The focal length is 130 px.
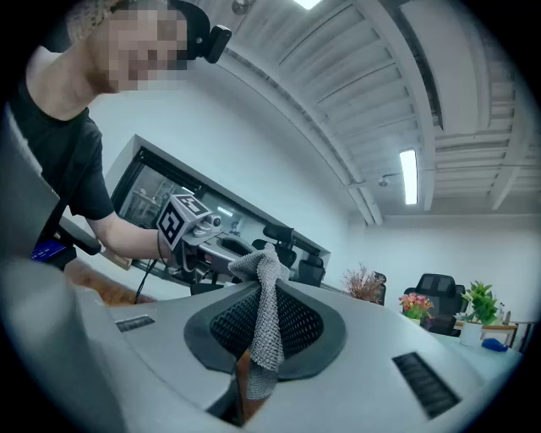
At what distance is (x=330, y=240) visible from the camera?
117.30 inches

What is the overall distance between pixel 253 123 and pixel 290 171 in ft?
3.382

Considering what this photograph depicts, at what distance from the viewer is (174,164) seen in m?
1.378

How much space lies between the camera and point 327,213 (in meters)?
2.864

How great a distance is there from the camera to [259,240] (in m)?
1.620

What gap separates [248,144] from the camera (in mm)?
1758

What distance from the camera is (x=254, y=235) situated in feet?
6.898

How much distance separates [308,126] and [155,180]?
2289 millimetres

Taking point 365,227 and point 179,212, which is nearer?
point 179,212

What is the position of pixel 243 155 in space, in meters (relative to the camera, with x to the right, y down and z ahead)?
(-0.384, -0.917, 1.738)

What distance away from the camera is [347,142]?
2.031 meters

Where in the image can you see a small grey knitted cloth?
(266,334)

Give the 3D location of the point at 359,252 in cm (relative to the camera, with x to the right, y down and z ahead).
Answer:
(243.3, 94.1, 299.9)

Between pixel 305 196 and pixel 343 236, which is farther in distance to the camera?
pixel 343 236

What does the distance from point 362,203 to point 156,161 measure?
12.977ft

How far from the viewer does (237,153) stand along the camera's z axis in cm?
168.7

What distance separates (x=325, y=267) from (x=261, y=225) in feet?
6.823

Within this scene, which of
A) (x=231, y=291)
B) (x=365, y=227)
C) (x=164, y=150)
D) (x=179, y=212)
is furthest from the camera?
(x=365, y=227)
